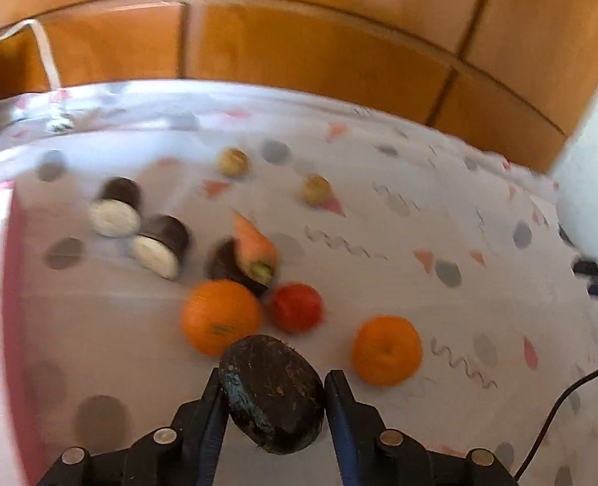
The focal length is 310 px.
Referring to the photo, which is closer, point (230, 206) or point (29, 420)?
point (29, 420)

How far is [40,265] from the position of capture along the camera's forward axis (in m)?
0.156

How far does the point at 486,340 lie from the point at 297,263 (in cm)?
16.9

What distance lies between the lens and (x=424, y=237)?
0.286m

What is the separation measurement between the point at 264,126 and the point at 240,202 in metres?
0.106

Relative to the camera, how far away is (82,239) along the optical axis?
7.14 inches

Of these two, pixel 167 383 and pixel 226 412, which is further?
pixel 167 383

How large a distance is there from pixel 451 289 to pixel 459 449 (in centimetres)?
13.6

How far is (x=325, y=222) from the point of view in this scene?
0.261m

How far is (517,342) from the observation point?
8.83 inches

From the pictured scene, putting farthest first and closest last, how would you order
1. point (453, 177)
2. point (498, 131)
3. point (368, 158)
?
point (498, 131), point (453, 177), point (368, 158)

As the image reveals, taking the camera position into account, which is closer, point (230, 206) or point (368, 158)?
point (230, 206)

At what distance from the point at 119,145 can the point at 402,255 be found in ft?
0.897

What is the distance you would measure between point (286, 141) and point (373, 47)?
22.0 cm

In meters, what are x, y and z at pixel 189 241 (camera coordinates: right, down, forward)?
(-0.068, -0.002, 0.186)

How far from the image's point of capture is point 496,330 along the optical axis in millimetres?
227

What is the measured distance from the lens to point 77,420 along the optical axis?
0.104 meters

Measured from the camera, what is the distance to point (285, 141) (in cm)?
31.6

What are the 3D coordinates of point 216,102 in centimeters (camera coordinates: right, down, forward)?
(-9.8, -17.9, 35.3)

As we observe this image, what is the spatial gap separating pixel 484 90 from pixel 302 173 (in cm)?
39.2

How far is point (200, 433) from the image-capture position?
0.225ft

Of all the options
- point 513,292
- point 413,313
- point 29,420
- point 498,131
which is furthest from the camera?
point 498,131

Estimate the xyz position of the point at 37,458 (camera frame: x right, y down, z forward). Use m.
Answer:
(-0.119, 0.092, 0.077)
